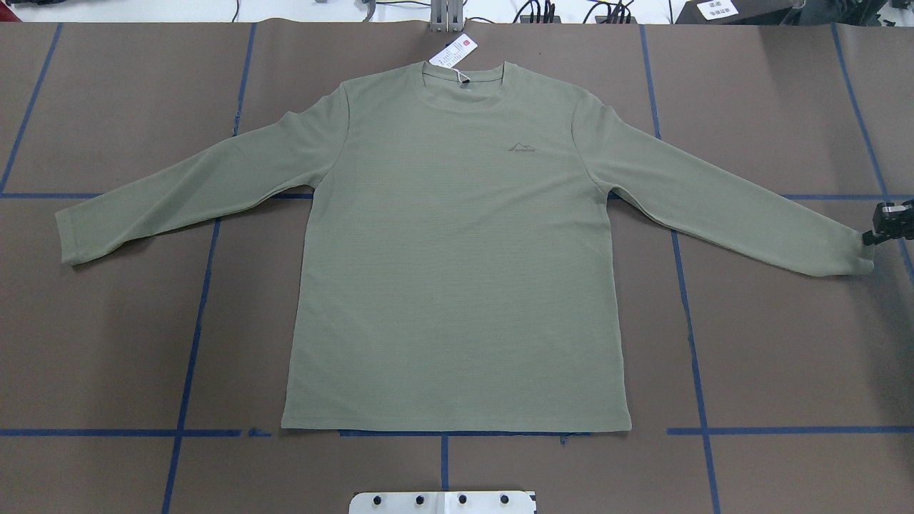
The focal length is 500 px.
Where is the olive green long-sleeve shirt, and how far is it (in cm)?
(456, 272), 85.0 cm
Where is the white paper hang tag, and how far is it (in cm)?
(459, 48), 101.9 cm
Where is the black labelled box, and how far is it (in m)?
(692, 12), 1.112 m
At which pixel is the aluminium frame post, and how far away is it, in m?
(446, 15), 0.990 m
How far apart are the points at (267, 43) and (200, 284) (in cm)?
51.2
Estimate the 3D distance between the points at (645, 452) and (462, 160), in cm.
57.4
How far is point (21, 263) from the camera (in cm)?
84.0
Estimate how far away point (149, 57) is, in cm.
99.8
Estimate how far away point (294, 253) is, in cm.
85.7
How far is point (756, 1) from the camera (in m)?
1.131
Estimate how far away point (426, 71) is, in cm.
98.6
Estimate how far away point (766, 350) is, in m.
0.806
